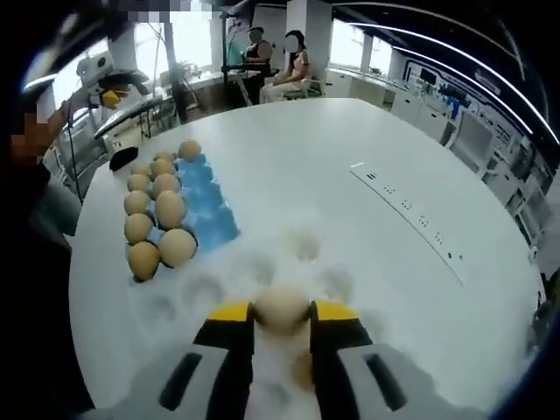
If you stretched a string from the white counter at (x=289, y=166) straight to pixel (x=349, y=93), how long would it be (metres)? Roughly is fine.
2.85

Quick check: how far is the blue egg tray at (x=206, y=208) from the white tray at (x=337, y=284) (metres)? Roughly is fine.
0.17

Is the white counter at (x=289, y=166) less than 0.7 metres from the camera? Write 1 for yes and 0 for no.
1

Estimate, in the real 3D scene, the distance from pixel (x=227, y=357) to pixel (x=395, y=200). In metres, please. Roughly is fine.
0.31

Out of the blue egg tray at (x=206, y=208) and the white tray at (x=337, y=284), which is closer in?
white tray

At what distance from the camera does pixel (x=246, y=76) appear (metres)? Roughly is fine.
1.55

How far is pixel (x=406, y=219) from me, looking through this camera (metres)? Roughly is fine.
0.24

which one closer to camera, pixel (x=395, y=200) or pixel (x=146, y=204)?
pixel (x=146, y=204)

